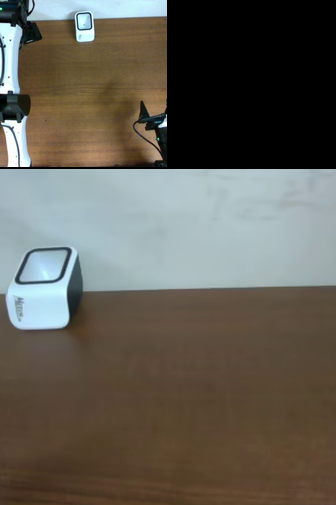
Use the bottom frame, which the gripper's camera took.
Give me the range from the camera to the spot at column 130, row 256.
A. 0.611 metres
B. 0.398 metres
A. 0.611 metres

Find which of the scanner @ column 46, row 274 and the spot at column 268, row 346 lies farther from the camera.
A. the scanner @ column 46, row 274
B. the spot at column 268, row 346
A. the scanner @ column 46, row 274

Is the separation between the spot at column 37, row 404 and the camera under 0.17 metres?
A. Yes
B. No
B. No

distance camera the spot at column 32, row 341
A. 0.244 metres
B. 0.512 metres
B. 0.512 metres

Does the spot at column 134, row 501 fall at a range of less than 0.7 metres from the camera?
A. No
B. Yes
B. Yes

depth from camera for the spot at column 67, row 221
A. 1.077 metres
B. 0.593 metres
B. 0.593 metres

